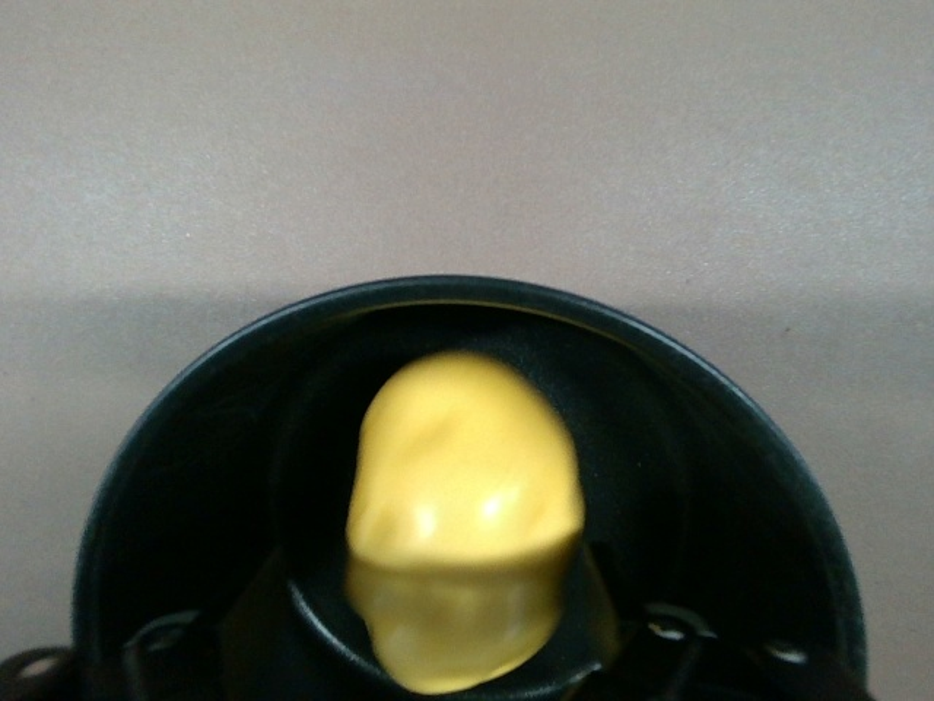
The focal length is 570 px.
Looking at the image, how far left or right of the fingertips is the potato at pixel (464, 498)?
Right: 0.009 m.

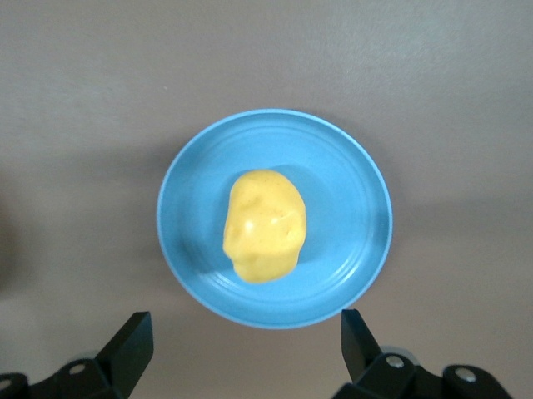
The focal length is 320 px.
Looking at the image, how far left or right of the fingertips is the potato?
Right: 0.009 m.

